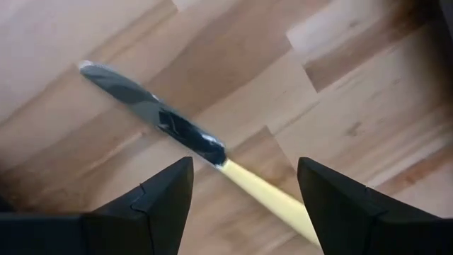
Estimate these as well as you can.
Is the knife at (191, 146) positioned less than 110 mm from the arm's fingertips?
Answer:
yes
